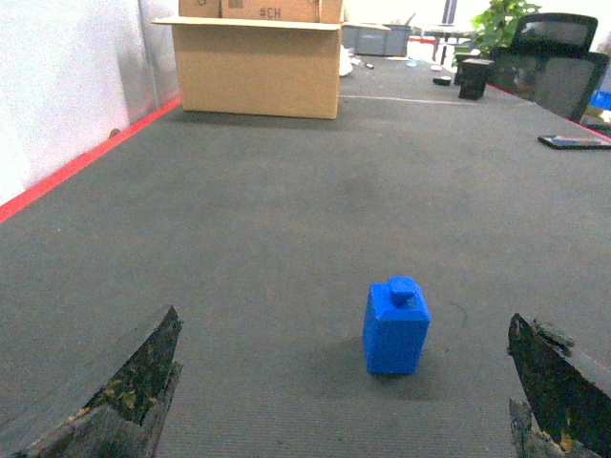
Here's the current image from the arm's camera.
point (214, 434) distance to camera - 30.3 centimeters.
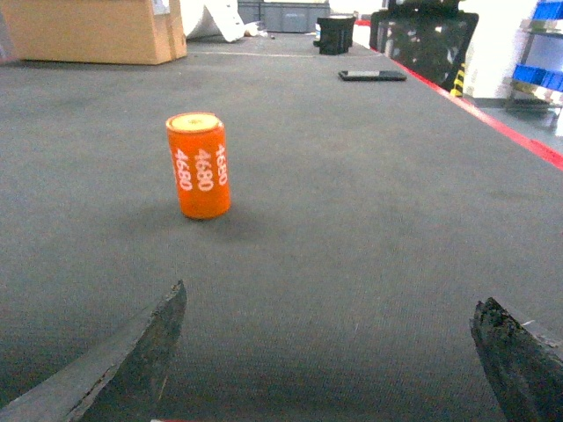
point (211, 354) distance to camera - 21.0 centimeters.
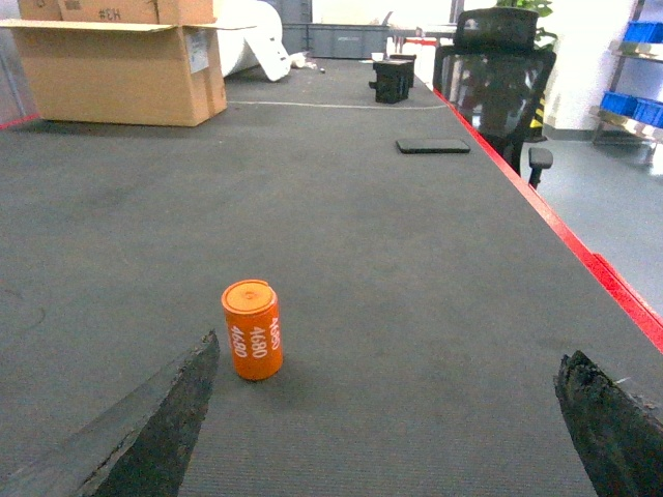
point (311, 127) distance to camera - 116.6 centimeters.
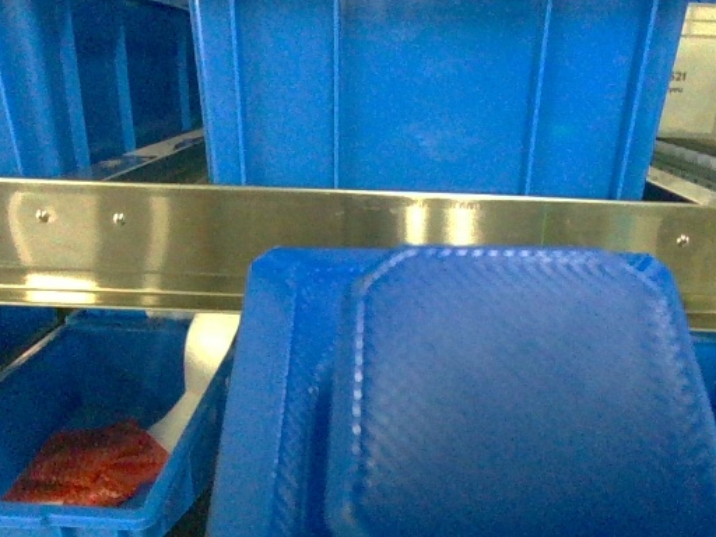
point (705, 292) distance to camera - 39.6 centimeters.
